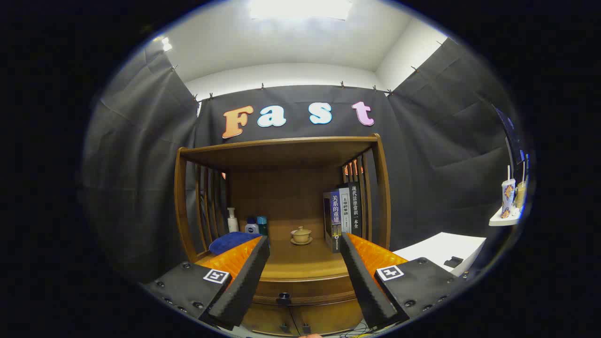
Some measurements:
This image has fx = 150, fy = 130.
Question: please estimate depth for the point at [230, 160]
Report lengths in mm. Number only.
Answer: 505

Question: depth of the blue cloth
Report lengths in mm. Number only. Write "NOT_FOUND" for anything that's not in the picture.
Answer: 488

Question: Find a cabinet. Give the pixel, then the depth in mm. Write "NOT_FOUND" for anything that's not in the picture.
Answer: [381, 188], 389 mm

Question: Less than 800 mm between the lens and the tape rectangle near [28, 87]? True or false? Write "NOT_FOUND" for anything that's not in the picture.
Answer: NOT_FOUND

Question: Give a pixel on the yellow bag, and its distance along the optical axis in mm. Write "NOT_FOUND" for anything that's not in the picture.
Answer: NOT_FOUND

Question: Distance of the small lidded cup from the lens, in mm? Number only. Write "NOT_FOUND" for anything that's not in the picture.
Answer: 595

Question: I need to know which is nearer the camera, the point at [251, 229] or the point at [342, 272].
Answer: point at [342, 272]

